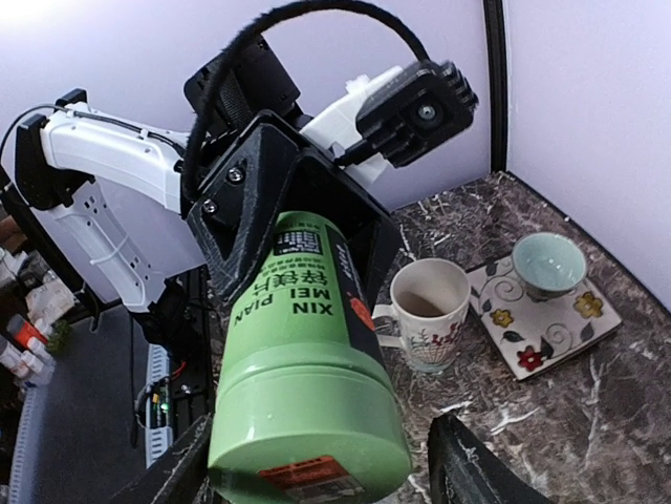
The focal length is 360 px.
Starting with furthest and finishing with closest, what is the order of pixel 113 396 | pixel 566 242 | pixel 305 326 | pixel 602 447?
pixel 113 396 → pixel 566 242 → pixel 602 447 → pixel 305 326

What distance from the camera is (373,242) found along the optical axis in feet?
0.575

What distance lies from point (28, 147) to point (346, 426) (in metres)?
0.402

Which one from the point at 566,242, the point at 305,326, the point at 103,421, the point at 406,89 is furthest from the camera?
the point at 103,421

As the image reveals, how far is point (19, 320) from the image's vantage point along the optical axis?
0.602 metres

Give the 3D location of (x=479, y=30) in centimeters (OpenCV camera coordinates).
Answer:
(31.7, -45.7, 59.7)

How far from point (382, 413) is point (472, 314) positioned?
1.549ft

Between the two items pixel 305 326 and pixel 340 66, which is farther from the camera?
pixel 340 66

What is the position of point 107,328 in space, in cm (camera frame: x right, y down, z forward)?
(-47.3, 16.2, 66.9)

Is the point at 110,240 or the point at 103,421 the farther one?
the point at 103,421

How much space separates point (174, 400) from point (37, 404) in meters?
0.384

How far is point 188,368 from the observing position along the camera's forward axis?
21.48 inches

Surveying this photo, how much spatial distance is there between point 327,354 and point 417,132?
0.384ft

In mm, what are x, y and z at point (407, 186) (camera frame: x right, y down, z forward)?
(176, -143, 754)

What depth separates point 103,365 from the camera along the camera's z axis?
1.944ft

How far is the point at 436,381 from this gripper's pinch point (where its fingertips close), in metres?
0.402

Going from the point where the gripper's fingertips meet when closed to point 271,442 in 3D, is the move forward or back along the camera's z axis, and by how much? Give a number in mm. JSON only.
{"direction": "back", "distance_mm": 30}

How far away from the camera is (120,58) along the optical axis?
460mm

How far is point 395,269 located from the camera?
614 millimetres

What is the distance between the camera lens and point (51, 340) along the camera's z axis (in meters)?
0.651

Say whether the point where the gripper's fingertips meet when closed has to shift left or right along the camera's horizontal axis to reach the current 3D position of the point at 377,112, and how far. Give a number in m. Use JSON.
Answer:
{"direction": "right", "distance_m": 0.023}

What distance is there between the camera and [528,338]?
0.440 meters

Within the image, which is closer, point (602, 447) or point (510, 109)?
point (602, 447)

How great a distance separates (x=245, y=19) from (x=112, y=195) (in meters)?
0.407

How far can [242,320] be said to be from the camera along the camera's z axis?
101mm

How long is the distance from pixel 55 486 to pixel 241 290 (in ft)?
2.166

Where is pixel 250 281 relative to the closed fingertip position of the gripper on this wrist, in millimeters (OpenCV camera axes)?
(-25, -42, 22)
